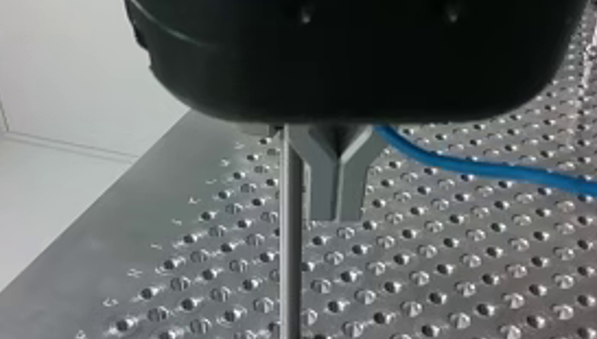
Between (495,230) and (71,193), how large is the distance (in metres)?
1.32

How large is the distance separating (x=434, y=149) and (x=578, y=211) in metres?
0.09

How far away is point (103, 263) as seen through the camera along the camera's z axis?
31.0 cm

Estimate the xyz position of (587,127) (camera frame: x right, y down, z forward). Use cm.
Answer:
(18.1, -2.6, 42.3)

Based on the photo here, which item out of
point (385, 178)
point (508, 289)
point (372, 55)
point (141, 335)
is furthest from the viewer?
point (385, 178)

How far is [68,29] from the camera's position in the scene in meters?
1.46

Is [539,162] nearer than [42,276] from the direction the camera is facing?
No

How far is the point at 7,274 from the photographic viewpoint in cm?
129.2

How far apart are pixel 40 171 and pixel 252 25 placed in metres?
1.62

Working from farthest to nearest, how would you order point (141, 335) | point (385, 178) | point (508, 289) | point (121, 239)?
point (385, 178), point (121, 239), point (508, 289), point (141, 335)

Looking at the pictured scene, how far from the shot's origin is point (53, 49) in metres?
1.50

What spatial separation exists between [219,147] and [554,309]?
205 millimetres

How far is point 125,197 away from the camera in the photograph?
1.166 ft

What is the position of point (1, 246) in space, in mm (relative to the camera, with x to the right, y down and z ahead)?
(-613, 158, 1360)

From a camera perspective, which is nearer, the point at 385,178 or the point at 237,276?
the point at 237,276

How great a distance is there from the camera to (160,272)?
30.6 cm

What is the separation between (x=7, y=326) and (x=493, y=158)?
27.0 cm

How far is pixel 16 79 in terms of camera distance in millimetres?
1592

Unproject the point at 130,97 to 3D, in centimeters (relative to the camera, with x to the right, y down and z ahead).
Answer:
(-38.5, -16.5, 150.9)

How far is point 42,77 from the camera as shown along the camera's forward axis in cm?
155.9

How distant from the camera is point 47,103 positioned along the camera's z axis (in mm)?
1603

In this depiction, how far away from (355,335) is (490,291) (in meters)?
0.07

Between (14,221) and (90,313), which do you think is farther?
(14,221)
